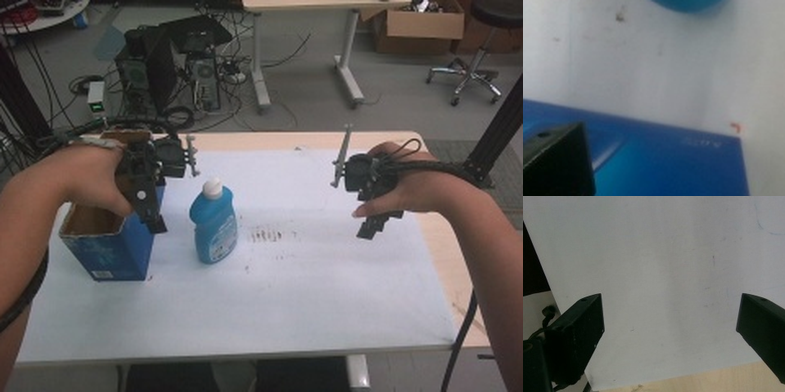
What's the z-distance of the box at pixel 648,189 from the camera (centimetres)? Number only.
19.0

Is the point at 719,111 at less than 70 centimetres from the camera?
yep

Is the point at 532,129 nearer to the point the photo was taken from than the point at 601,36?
yep

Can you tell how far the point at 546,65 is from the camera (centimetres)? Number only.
30.6

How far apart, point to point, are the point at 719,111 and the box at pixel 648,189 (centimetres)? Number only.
12.1

